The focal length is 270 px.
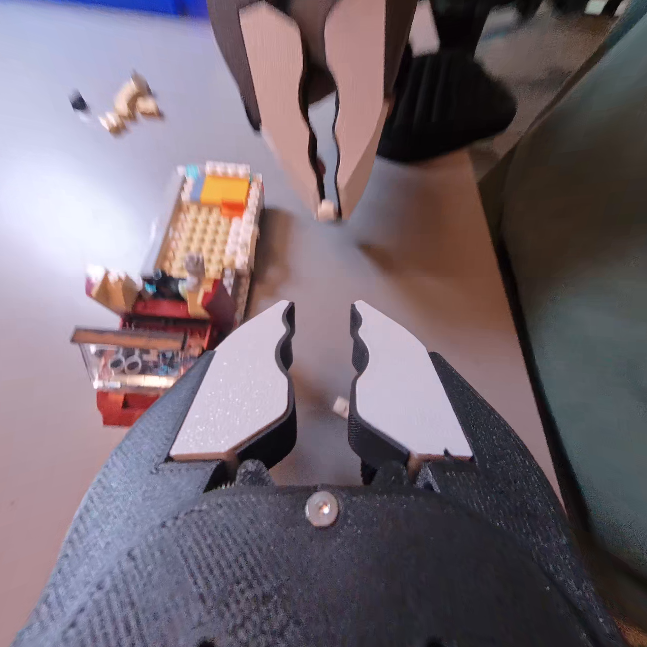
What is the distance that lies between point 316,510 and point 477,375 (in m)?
0.172

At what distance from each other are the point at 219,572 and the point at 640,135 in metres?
0.263

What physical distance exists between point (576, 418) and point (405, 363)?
0.147 metres

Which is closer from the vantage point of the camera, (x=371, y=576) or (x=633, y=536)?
(x=371, y=576)

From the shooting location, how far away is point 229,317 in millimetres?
163

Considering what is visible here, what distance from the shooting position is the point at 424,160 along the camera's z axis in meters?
0.262

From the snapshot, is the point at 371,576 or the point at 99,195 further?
the point at 99,195

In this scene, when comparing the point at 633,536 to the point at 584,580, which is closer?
the point at 584,580

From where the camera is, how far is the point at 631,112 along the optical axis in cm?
15.7

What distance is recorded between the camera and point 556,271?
0.179 metres

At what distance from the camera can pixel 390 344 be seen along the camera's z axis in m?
0.098

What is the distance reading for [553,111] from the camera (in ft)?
0.682

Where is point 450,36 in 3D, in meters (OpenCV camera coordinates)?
(0.307, -0.692, 0.655)

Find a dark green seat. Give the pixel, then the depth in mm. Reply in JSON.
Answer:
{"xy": [577, 280], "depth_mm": 167}

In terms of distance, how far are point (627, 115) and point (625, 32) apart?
0.256ft

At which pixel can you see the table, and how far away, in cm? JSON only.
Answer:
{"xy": [377, 297], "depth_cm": 20.4}

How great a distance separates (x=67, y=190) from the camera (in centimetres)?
22.3

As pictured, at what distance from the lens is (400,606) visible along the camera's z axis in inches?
1.55

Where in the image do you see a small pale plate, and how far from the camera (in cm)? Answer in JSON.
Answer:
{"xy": [339, 406], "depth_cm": 17.1}

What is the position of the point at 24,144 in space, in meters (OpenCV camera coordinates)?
(-0.263, -0.157, 0.239)
